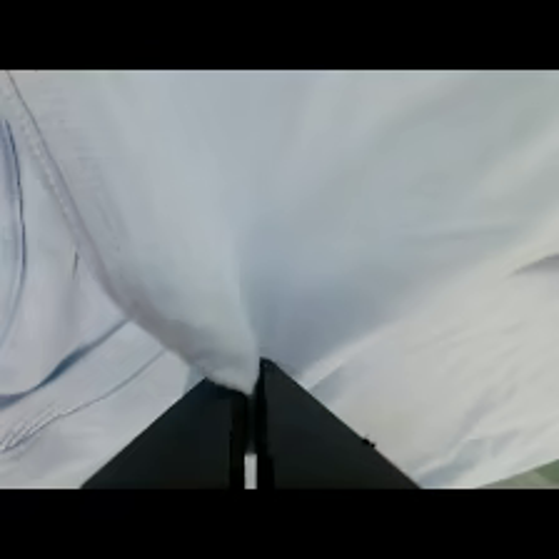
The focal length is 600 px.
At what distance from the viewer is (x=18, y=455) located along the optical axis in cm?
25.2

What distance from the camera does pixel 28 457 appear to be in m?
0.255

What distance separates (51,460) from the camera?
0.261 meters
